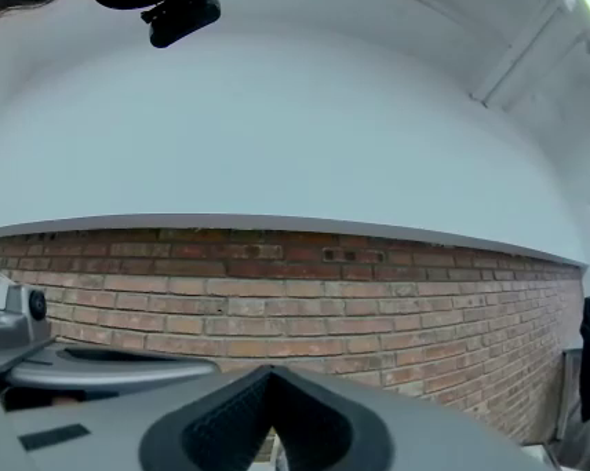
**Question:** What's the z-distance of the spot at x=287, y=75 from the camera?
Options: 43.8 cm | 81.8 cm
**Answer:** 81.8 cm

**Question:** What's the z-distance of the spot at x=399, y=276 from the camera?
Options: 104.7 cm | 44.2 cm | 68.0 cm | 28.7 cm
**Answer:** 68.0 cm

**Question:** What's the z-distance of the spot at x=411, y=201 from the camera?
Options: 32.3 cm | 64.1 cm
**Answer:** 64.1 cm

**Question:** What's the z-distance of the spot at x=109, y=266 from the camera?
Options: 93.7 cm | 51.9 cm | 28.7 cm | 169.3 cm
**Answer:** 51.9 cm

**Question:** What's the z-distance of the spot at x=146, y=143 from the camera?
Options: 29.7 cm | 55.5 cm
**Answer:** 55.5 cm

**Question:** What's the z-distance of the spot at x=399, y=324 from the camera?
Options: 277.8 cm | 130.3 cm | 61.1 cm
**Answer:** 61.1 cm

